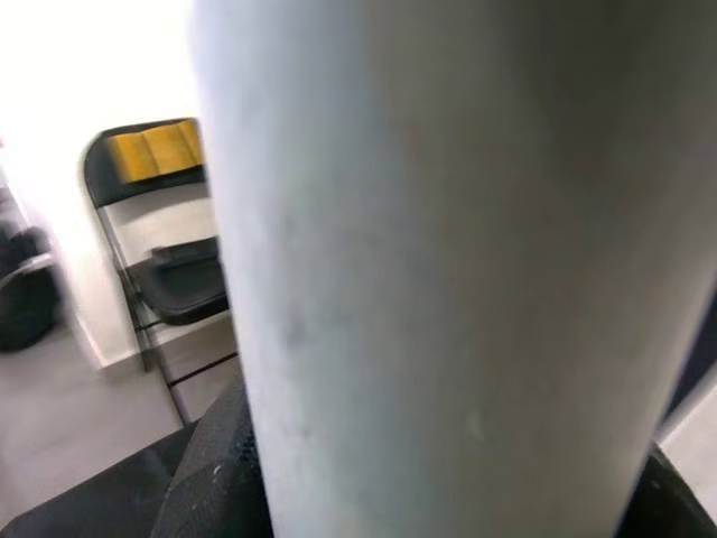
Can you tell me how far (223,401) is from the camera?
0.226 feet

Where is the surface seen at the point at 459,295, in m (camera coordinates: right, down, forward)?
(0.011, 0.003, 0.048)

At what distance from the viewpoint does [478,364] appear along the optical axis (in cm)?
5.0

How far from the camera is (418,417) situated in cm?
5.3

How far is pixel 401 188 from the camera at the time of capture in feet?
0.15

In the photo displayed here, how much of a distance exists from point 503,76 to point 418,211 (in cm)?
1.4

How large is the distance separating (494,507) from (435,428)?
15 mm

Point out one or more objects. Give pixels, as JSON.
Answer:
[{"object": "black folding chair", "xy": [168, 280]}]

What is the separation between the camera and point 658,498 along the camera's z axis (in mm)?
61

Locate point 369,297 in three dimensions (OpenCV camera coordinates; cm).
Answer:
(0.1, 0.3, 4.9)

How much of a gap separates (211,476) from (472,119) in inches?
2.11

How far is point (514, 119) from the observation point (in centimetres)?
4.2

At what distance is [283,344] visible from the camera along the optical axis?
56 millimetres

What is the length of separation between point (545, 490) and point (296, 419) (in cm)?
3.3

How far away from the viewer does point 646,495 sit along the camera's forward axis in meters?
0.06
